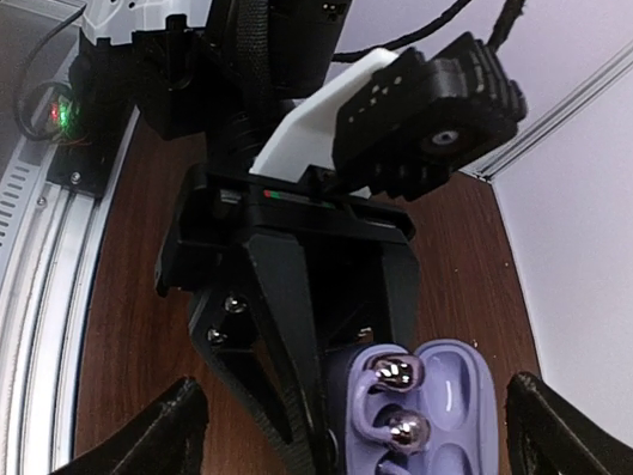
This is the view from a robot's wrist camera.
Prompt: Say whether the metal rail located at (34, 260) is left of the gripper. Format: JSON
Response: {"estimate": true}

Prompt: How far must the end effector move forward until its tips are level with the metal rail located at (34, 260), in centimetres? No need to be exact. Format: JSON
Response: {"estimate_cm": 18}

